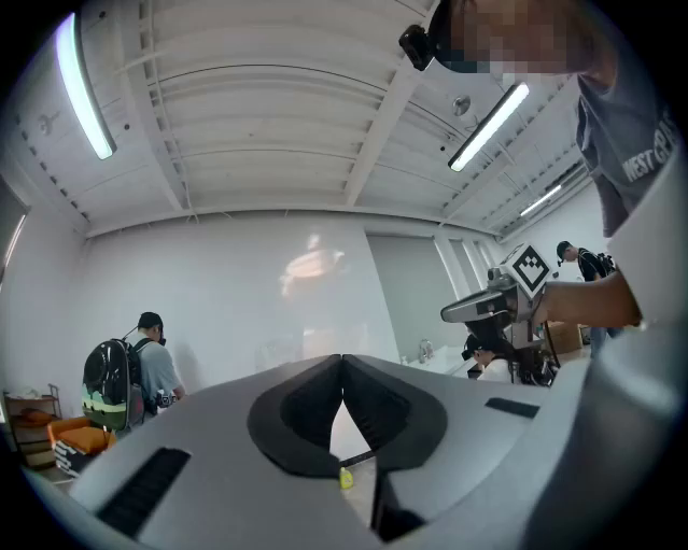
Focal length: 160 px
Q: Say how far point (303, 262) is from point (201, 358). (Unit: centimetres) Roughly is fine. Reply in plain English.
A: The segment joining point (303, 262) and point (201, 358) has a length of 128 centimetres.
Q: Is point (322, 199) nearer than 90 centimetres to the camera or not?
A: no
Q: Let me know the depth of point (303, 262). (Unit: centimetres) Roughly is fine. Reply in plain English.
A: From the viewpoint of this photo, point (303, 262) is 168 centimetres away.
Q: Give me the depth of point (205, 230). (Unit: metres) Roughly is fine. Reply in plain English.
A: Relative to the camera, point (205, 230) sits at a depth of 1.42 metres.
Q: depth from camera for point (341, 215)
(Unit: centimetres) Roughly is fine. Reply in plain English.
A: From where the picture was taken, point (341, 215) is about 225 centimetres away.
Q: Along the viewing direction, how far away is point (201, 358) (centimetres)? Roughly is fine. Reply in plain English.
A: The distance between the lens and point (201, 358) is 95 centimetres.
